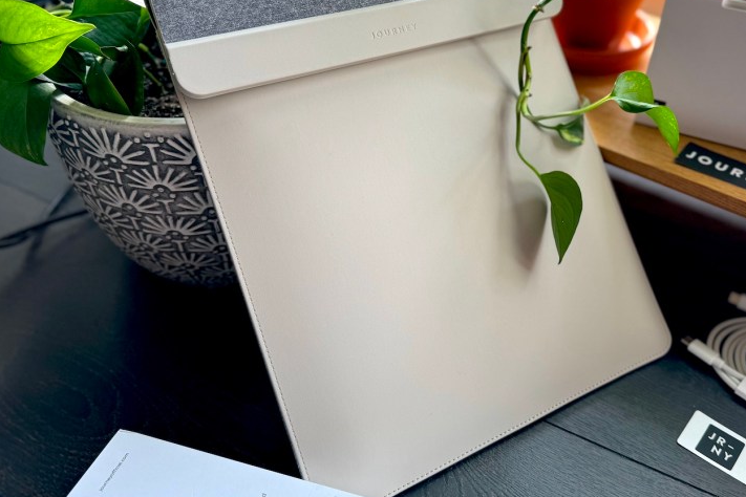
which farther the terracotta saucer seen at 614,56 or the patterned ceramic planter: the terracotta saucer
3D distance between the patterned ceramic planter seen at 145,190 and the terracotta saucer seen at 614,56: 14.1 in
